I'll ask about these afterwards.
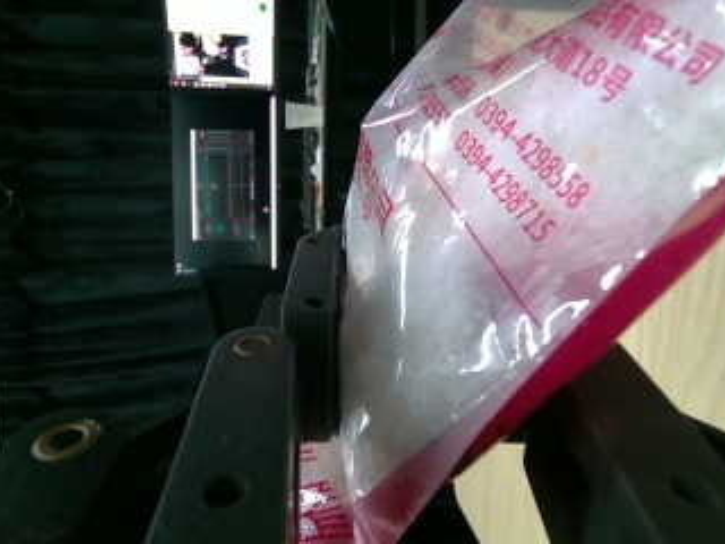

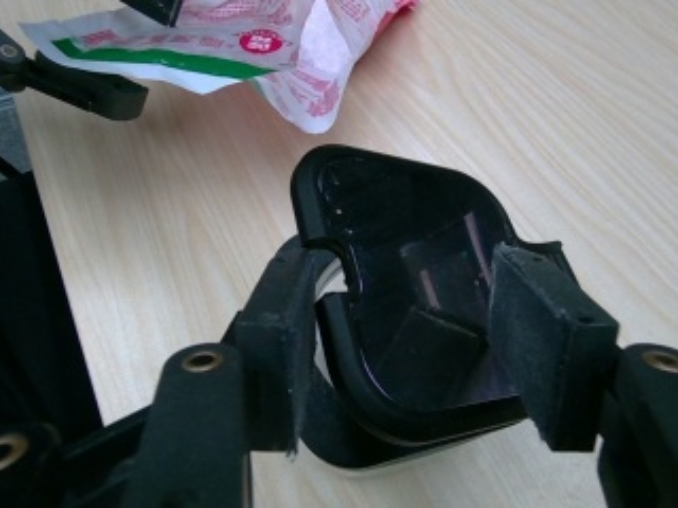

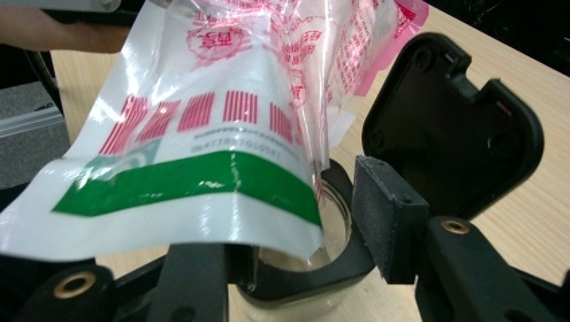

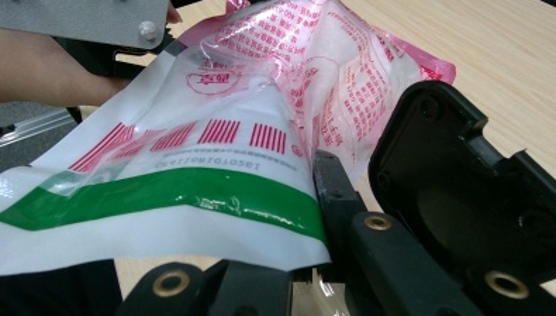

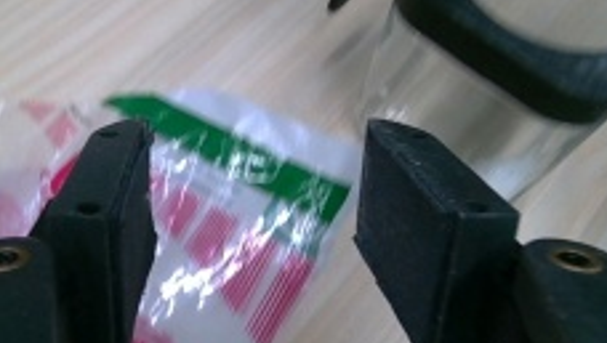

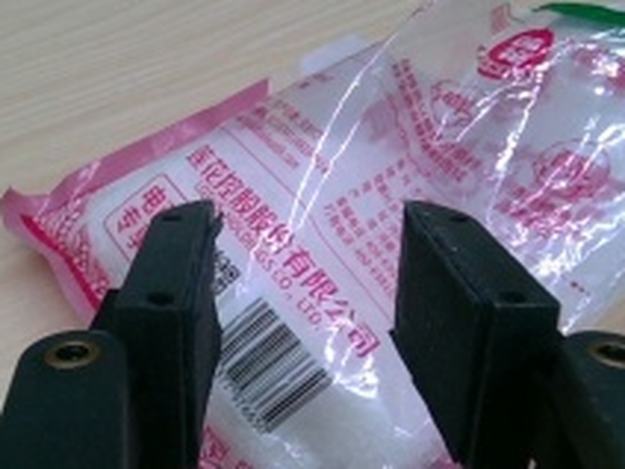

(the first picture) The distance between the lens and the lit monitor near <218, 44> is 1.58 meters.
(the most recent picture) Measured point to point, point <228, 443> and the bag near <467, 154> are 0.11 meters apart.
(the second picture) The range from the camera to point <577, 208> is 0.25 meters.
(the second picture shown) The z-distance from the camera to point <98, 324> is 0.23 meters.
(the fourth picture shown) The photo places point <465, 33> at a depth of 0.38 meters.
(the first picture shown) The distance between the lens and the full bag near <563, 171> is 0.07 meters.
